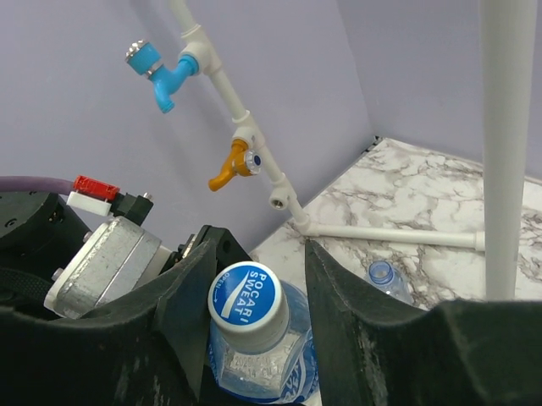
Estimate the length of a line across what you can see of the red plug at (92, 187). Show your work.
Physical size ≈ 1.9 cm
Edge pixels: (74, 181), (116, 196)
Apparent size = √((116 − 74)² + (196 − 181)²) = 45 px
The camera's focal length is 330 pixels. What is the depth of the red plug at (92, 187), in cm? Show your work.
Distance = focal length × physical size / apparent size = 330 × 1.9 / 45 = 13.9 cm
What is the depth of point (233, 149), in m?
0.546
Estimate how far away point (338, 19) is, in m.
0.731
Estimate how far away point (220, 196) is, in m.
0.735
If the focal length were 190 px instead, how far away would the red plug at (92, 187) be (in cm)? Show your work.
Distance = focal length × physical size / apparent size = 190 × 1.9 / 45 = 8.0 cm
